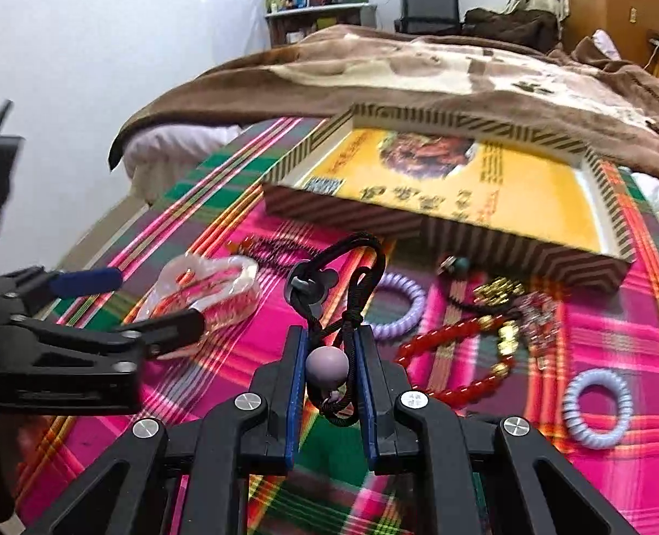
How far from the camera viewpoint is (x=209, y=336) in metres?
0.216

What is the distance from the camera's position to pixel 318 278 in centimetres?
15.2

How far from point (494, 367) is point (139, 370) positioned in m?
0.180

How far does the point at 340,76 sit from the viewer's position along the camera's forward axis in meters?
0.755

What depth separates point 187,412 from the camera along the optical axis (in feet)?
0.577

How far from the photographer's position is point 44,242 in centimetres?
95.9

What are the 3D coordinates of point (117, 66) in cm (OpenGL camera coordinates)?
(-93.8, 88.0, -106.0)

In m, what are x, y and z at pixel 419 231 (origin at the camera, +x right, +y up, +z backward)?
(0.068, 0.027, -0.249)

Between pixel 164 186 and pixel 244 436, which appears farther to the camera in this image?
pixel 164 186

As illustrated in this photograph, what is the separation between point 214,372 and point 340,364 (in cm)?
12.2

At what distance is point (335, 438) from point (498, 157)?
351 mm

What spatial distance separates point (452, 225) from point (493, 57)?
4.767ft

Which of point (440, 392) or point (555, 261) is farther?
point (555, 261)

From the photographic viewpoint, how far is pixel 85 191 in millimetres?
1109

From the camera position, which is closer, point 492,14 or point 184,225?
point 184,225

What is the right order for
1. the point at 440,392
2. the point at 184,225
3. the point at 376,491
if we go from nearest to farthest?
1. the point at 376,491
2. the point at 440,392
3. the point at 184,225

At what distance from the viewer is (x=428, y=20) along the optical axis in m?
1.896

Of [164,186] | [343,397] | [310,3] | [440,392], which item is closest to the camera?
[343,397]

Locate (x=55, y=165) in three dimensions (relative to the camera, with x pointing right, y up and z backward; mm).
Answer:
(-1071, 384, -938)

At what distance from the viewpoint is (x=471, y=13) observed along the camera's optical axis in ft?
5.325

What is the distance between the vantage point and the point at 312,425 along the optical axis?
16.7 centimetres

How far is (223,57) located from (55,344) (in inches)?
83.83

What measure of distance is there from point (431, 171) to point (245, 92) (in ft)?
1.801
